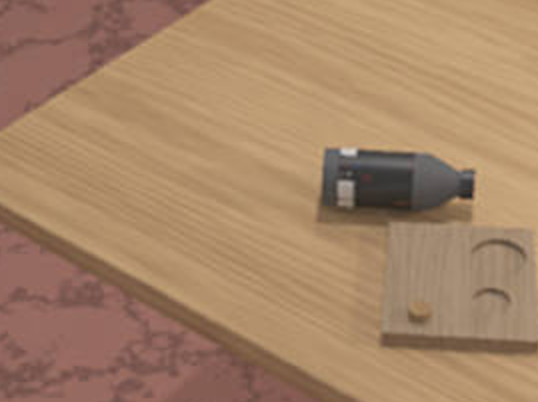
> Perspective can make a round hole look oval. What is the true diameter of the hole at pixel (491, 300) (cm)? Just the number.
3
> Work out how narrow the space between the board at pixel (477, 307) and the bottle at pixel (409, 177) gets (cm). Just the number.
2
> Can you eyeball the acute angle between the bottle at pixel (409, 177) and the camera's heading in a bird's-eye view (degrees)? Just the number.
82
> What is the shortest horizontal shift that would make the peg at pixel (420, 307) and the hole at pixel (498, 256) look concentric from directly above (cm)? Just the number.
11
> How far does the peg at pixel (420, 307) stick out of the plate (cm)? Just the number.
1
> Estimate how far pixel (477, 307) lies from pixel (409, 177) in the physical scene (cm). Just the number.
15
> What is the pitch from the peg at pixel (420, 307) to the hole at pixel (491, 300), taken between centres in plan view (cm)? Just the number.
7
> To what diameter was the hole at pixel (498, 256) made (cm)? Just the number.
5
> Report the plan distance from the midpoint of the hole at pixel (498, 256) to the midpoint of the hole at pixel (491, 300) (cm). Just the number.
6
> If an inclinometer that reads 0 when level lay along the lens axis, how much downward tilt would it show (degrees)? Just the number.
39
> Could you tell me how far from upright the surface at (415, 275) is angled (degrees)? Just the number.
90
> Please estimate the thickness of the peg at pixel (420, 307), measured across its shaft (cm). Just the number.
2
